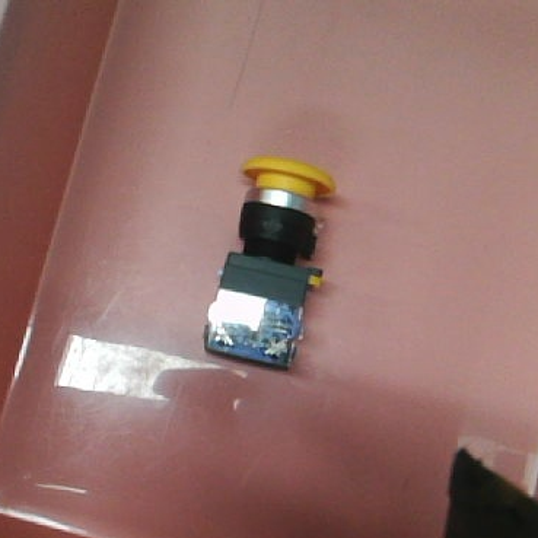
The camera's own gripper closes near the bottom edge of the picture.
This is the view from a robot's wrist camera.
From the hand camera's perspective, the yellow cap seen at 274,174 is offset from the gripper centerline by 32 mm up.
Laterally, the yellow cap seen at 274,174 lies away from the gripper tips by 25 mm right.
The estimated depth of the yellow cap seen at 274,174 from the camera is 272 mm.
